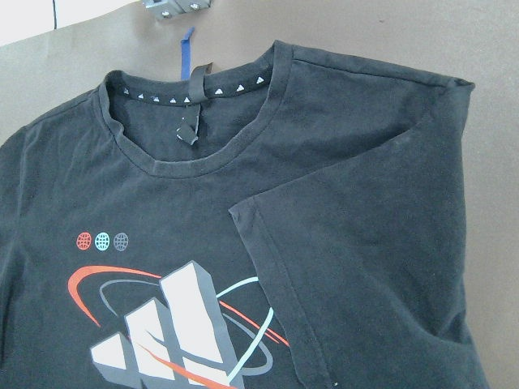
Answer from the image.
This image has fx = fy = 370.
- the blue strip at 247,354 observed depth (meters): 0.30
